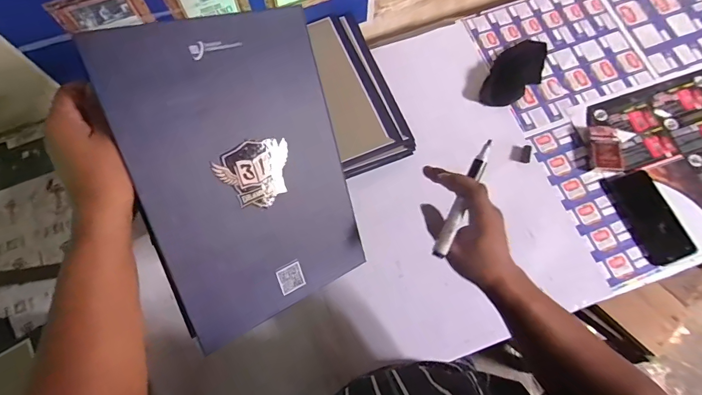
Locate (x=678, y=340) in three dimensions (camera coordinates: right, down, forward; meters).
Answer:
(1.146, 0.501, 1.378)

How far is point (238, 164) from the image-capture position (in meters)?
0.377

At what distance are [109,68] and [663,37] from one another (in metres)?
1.008

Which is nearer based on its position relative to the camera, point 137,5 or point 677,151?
point 137,5

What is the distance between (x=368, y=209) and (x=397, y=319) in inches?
7.41

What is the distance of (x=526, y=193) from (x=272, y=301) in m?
0.506

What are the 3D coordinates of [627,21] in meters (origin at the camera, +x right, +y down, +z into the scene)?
(0.577, -0.367, 0.818)

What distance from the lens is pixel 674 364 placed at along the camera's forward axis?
1365 mm

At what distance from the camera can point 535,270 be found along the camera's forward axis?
68.4cm

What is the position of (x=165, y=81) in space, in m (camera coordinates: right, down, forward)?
(-0.170, -0.106, 0.347)

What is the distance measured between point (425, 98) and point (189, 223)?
57.6 centimetres

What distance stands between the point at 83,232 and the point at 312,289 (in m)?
0.227

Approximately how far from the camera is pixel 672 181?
2.346ft

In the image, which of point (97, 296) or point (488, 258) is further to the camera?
point (488, 258)

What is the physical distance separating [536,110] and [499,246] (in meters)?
0.446

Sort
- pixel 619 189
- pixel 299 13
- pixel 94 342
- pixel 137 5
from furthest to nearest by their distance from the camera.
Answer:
1. pixel 619 189
2. pixel 137 5
3. pixel 299 13
4. pixel 94 342

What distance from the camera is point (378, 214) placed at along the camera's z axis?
2.175 feet

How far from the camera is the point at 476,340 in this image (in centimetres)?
60.7

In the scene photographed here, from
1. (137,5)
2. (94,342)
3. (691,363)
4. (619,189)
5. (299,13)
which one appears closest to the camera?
(94,342)

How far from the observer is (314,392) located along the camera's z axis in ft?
1.966

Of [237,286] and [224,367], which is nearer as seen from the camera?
[237,286]

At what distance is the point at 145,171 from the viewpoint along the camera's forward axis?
0.347 m

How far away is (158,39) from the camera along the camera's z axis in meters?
0.336
